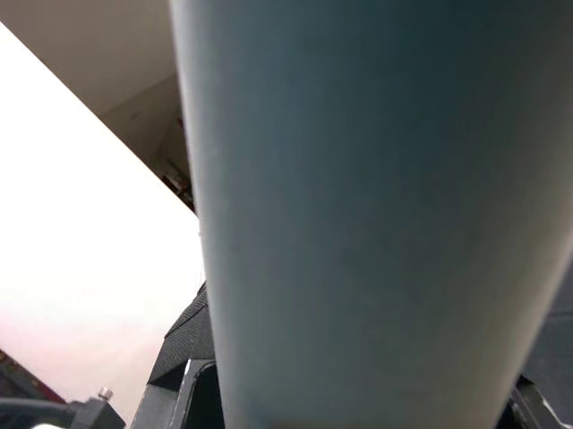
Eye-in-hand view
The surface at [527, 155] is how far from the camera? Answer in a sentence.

The surface at [527, 155] sits 40 millimeters from the camera.

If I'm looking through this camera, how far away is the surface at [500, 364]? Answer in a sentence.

Along the camera's viewing axis, the surface at [500, 364] is 55 millimeters out.

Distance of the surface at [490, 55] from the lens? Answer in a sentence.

Looking through the camera, the surface at [490, 55] is about 37 millimeters away.

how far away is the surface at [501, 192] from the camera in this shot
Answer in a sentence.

Seen from the camera, the surface at [501, 192] lies at a depth of 41 millimeters.

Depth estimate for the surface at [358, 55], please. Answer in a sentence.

The distance between the camera and the surface at [358, 55] comes out to 37 millimeters.

